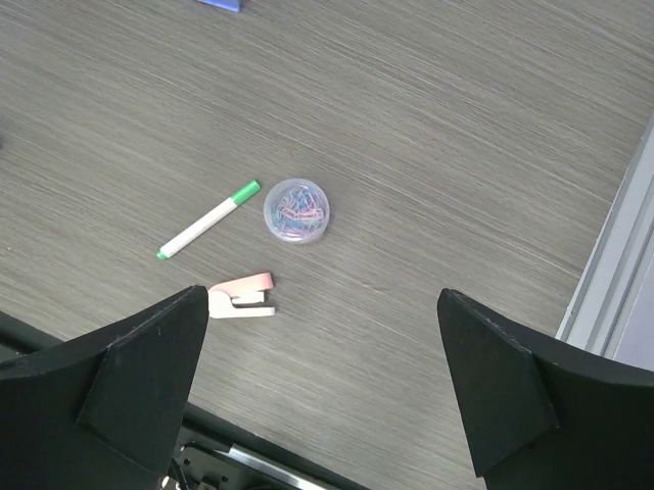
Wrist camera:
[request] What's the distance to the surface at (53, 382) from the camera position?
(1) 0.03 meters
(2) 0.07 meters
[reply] 2
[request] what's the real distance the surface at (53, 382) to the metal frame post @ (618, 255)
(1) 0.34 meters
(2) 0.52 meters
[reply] 2
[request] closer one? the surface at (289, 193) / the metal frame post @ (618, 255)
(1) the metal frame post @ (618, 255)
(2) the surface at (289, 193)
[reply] 2
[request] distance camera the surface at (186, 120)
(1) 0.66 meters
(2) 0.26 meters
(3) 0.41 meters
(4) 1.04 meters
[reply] 3
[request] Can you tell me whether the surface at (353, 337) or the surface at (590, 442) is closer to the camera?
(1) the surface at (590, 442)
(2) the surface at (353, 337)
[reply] 1
